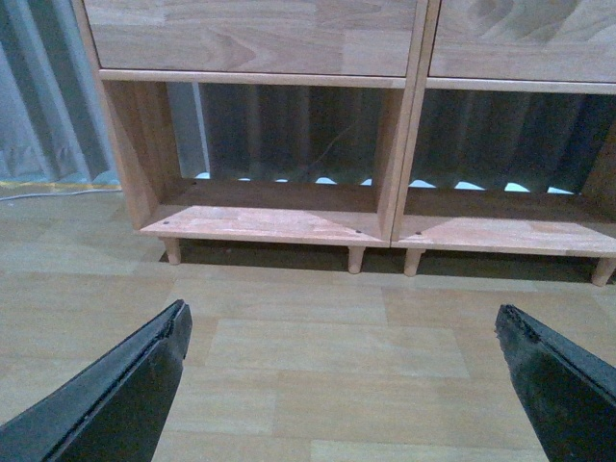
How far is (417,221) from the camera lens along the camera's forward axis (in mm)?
951

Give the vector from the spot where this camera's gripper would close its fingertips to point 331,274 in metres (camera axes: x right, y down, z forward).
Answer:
(0.051, 0.075, 0.865)

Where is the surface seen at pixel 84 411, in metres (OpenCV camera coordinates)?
(-0.037, 0.029, 0.063)

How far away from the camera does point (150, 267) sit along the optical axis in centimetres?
97.9

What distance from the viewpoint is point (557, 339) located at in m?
0.084

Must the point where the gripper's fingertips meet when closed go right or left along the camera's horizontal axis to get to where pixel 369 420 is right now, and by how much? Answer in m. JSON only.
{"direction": "right", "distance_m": 0.094}

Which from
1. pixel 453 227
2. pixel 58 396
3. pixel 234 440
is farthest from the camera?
pixel 453 227

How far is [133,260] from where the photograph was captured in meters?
1.001

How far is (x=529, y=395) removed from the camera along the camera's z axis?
0.288ft

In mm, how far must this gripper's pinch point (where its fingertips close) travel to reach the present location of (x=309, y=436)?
594

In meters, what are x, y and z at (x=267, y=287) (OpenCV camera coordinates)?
(-0.098, 0.122, 0.927)

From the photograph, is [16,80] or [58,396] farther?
[16,80]

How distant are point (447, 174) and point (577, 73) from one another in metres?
0.461

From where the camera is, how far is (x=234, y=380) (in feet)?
2.298

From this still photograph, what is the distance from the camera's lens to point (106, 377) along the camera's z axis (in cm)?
7.1

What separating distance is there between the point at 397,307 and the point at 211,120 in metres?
0.700

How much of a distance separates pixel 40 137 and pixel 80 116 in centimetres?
15.7

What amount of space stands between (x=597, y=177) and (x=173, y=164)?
44.79 inches

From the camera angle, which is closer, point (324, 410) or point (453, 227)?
point (324, 410)

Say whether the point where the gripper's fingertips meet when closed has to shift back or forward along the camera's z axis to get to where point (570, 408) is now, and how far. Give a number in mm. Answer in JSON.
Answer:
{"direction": "back", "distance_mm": 25}

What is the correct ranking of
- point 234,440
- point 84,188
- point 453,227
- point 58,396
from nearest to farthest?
point 58,396 → point 234,440 → point 453,227 → point 84,188

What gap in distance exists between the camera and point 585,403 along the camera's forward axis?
0.073 meters

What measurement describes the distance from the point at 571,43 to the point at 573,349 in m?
0.767

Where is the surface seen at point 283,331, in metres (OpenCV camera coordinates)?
(-0.051, 0.200, 0.808)

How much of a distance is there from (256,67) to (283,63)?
0.049 meters

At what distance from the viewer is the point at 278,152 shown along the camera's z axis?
111.1 centimetres
